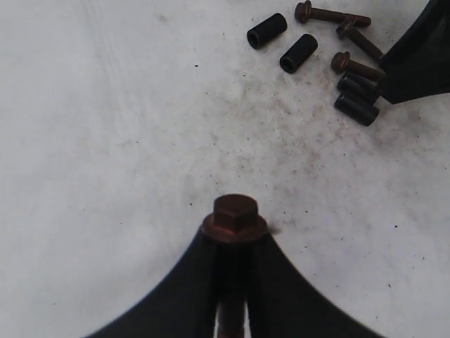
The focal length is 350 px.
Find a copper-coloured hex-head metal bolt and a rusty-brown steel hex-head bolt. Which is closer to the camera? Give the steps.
Copper-coloured hex-head metal bolt: pixel (305, 12), depth ≈ 32.0 cm
Rusty-brown steel hex-head bolt: pixel (235, 221), depth ≈ 10.2 cm
Comparison: 10.2 < 32.0
Closer: rusty-brown steel hex-head bolt
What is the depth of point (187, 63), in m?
0.302
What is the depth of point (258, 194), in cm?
27.5
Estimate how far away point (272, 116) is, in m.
0.298
